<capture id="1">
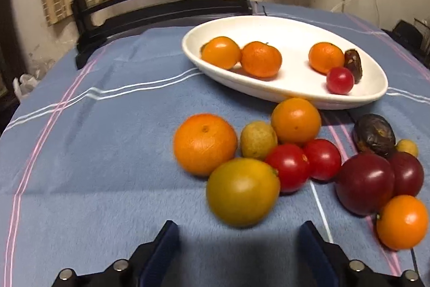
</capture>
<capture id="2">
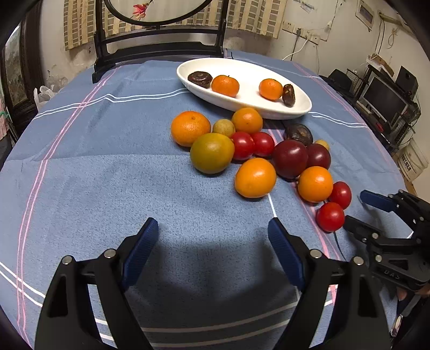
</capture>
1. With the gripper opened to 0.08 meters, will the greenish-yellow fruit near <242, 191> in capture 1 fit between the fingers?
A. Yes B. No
A
